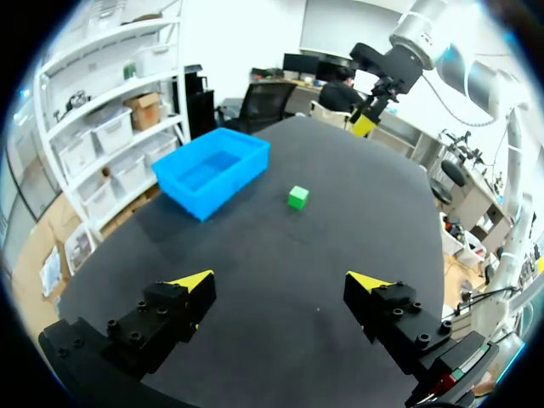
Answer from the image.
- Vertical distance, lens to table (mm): 257
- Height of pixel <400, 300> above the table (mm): 186
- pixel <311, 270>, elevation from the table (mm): 0
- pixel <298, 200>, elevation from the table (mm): 20
